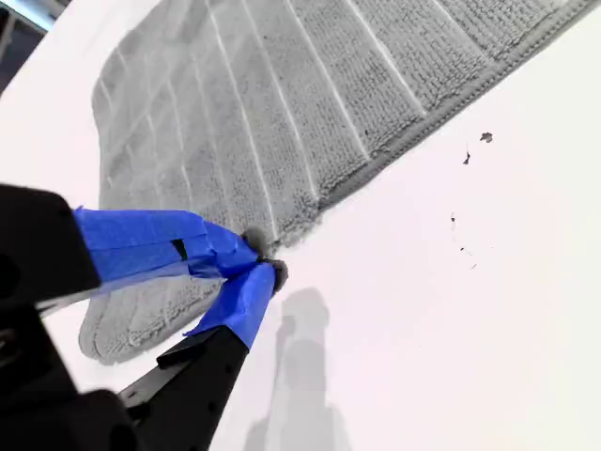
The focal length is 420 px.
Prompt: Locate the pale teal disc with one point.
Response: no pale teal disc visible

Prompt: What is the depth value of the point at <147, 127>? Round it.
Response: 23 centimeters

Prompt: Straight-line distance, the point at <581, 220> to the point at <123, 154>? Round it.
Response: 23 centimeters

Prompt: Find the towel. Give the pixel, then the depth in centimetres.
Response: <282, 93>, 17 centimeters

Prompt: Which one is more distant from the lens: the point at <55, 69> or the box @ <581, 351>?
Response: not in this picture

